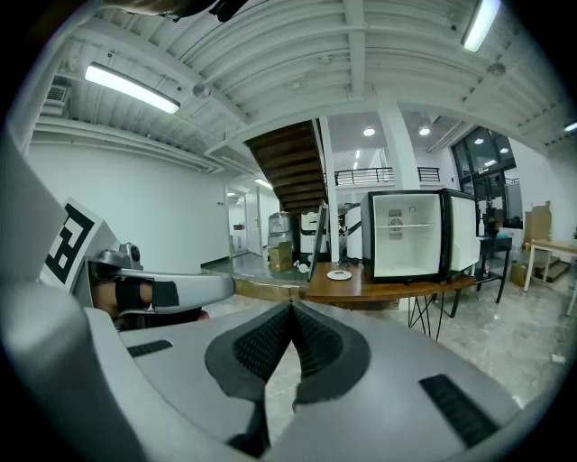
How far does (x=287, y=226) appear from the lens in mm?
4632

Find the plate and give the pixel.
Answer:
(339, 274)

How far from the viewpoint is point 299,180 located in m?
5.055

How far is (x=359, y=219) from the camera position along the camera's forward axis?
2698 mm

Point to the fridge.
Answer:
[408,235]
